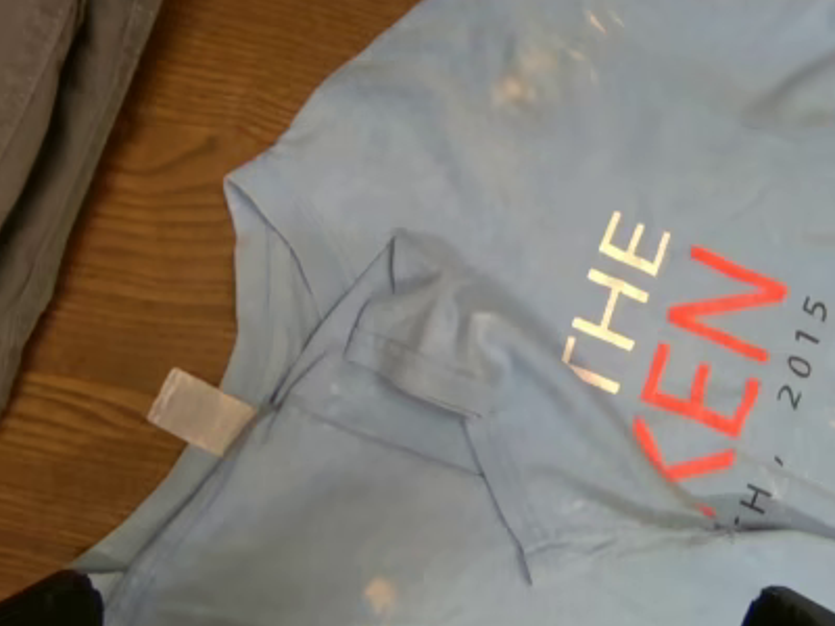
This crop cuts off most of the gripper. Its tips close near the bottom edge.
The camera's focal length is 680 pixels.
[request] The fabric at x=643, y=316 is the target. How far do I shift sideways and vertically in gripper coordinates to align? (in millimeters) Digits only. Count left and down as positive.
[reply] [-108, 51]
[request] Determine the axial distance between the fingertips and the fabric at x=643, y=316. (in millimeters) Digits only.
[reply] 242
